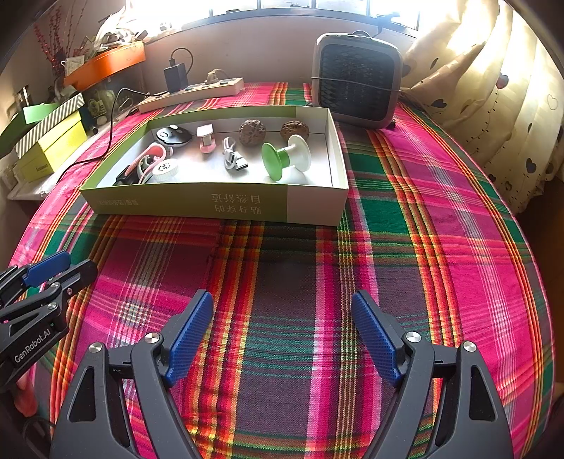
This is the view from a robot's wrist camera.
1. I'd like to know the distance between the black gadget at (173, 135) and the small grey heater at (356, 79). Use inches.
approximately 9.1 in
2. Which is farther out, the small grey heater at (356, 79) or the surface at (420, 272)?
the small grey heater at (356, 79)
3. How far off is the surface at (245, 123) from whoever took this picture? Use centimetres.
approximately 19.7 cm
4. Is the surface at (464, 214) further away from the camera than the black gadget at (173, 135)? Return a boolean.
false
